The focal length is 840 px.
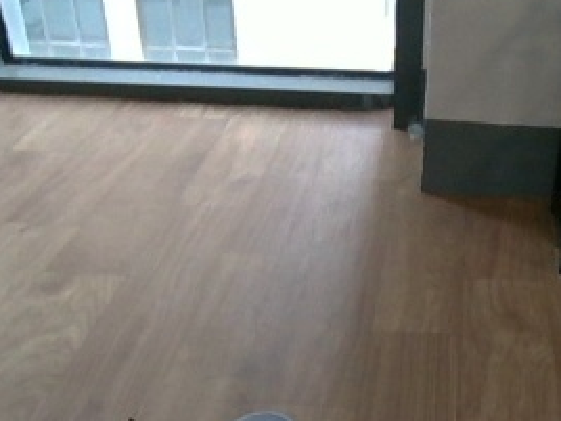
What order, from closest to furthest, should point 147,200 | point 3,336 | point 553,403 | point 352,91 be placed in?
point 553,403 → point 3,336 → point 147,200 → point 352,91

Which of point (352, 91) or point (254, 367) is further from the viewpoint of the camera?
point (352, 91)

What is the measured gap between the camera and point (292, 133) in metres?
1.573

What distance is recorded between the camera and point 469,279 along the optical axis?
1.052 metres

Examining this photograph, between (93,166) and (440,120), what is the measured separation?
1.934 feet

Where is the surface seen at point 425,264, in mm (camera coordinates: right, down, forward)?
(193, 72, 1095)

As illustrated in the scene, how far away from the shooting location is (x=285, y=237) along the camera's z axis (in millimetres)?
1192

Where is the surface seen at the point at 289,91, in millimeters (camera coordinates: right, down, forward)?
(24, -238, 1723)

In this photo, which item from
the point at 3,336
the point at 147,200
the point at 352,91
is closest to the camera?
the point at 3,336

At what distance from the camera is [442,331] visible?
948 millimetres

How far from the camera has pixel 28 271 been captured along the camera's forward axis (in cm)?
115.5

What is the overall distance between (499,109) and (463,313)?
0.405 metres

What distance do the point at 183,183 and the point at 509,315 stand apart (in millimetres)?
619

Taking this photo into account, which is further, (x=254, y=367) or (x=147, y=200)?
(x=147, y=200)

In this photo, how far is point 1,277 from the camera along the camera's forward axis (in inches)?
45.18

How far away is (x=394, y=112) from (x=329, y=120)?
12.5 cm

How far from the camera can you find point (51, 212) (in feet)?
4.326

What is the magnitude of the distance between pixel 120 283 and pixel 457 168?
541 mm

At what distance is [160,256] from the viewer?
1172 mm

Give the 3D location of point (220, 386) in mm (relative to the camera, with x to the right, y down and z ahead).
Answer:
(-62, 187, 897)

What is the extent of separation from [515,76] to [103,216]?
64.6cm

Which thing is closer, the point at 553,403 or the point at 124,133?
the point at 553,403

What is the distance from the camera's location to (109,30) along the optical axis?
2.008m
